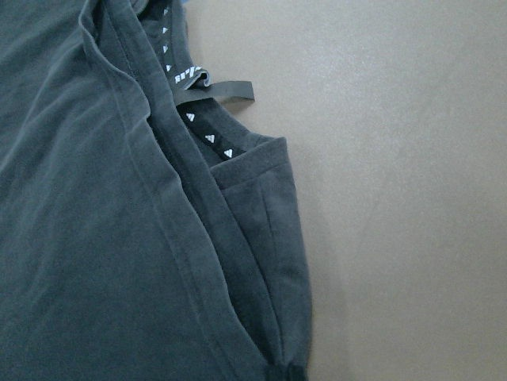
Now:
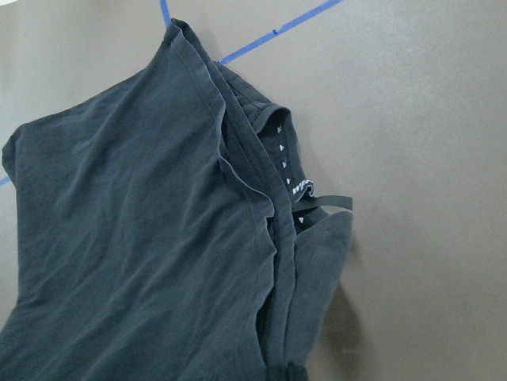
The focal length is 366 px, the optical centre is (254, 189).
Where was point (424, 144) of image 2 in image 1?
[439, 128]
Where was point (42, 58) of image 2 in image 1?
out of view
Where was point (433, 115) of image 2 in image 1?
[450, 84]
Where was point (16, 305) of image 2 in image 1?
out of view
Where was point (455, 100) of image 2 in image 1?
[481, 61]
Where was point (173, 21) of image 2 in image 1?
out of view
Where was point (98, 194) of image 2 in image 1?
out of view
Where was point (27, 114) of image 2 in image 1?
out of view
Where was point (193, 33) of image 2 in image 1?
out of view
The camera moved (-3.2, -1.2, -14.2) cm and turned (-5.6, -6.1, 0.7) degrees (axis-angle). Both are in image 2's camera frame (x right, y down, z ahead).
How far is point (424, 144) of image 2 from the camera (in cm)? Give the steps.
In image 1: (439, 128)
Lens distortion: small
Corrected for the turn = (439, 128) rotated by (5.6, 6.1, -0.7) degrees = (495, 83)
Shift in x = 495 - 424 = 71 px
Pixels from centre = 495 - 254 = 241 px
Depth = (focal length * move right - pixels from centre * move ahead) / shift = (366 * (-3.2) - 241 * (-14.2)) / 71 = (-1171.2 - (-3422.2)) / 71 = 2251 / 71 = 31.7 cm
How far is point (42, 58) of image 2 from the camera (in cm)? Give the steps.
In image 1: out of view, so can't triangulate
Depth by eye: about 58.8 cm
